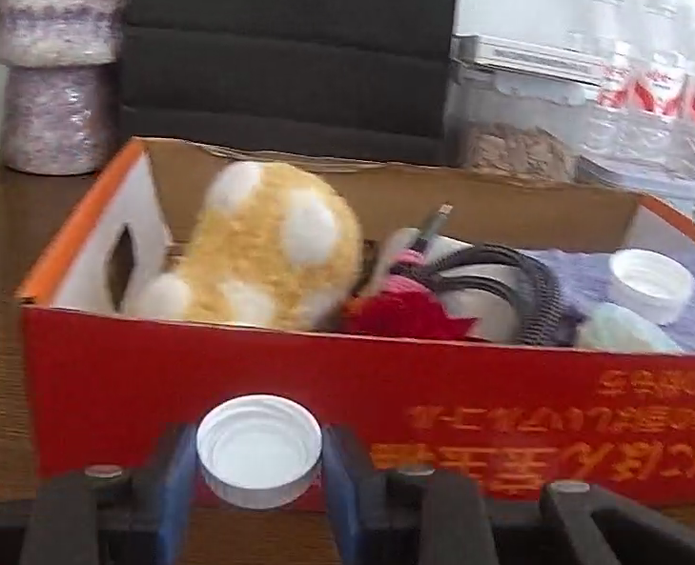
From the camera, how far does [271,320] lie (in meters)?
0.24

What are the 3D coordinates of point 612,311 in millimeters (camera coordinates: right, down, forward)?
(101, 11, 257)

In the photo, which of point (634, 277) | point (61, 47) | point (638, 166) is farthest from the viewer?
point (638, 166)

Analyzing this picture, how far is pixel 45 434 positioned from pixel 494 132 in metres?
0.45

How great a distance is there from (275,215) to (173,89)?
0.34 m

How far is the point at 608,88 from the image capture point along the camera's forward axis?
61.9 centimetres

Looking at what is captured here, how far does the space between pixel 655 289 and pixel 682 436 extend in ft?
0.26

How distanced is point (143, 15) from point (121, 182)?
9.64 inches

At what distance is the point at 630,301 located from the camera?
0.30m

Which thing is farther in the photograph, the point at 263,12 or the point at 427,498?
the point at 263,12

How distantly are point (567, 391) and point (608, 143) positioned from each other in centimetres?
48.1

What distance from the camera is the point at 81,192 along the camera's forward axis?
521 millimetres

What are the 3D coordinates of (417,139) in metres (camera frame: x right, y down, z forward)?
(0.057, -0.114, 0.563)

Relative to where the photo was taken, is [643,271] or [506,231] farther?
[506,231]

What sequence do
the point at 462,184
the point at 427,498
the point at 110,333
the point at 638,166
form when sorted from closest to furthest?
the point at 427,498
the point at 110,333
the point at 462,184
the point at 638,166

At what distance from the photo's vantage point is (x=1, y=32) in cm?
49.2

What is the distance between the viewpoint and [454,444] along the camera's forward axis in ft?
0.74

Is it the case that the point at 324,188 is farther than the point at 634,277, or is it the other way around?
the point at 634,277

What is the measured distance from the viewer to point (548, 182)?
437mm

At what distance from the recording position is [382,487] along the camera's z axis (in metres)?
0.11

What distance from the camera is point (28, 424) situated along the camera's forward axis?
9.91 inches

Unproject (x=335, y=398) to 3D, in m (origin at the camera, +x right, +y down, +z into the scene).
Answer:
(-0.003, 0.035, 0.211)

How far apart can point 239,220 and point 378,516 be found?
0.16 m
